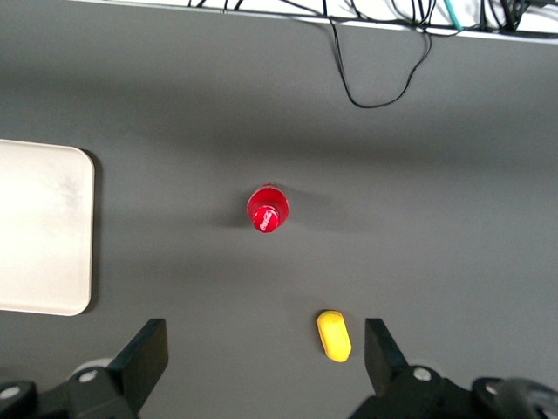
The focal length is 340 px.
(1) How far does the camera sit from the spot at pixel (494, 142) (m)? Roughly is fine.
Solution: Approximately 0.52 m
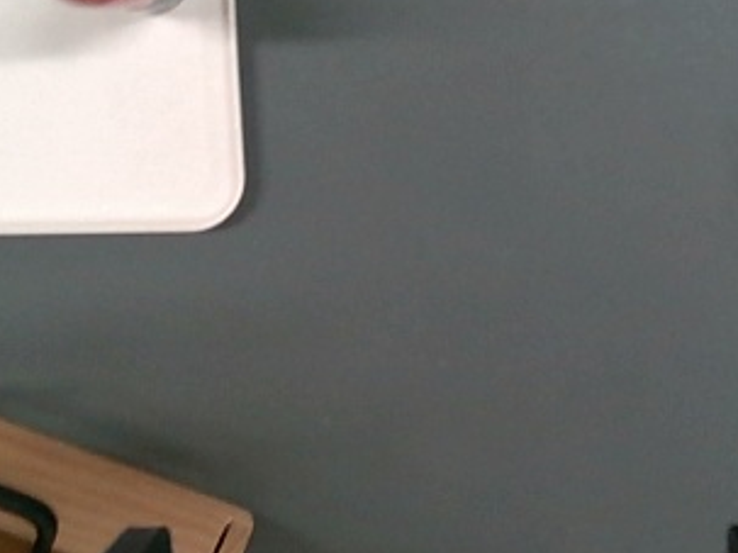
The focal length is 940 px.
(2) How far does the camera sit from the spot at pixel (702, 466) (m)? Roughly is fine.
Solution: Approximately 0.64 m
